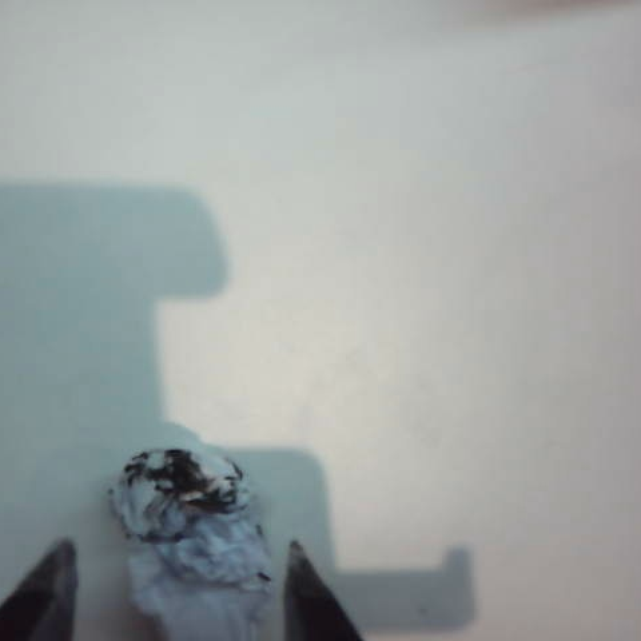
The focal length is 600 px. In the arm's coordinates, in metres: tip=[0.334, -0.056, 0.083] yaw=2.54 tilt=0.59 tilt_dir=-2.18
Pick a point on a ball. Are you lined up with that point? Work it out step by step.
Ball: at (190, 514)
Going straight down, the gripper lands at: (194, 515)
Offset right in the picture: about -0.001 m
Offset up in the picture: about 0.000 m
Picture right, in the arm's axes = (cos(yaw), sin(yaw)) = (cos(2.54), sin(2.54)) = (-0.824, 0.566)
Picture up, in the arm's axes = (-sin(yaw), cos(yaw)) = (-0.566, -0.824)
Move = offset right * picture right + offset up * picture up = -0.001 * (-0.824, 0.566) + 0.000 * (-0.566, -0.824) = (0.001, -0.001) m
New position = tip + move = (0.334, -0.056) + (0.001, -0.001) = (0.335, -0.057) m
Length of the move = sqrt(0.001^2 + (-0.001)^2) = 0.001 m
Lined up (within 0.02 m)? 0.001 < 0.02, so yes
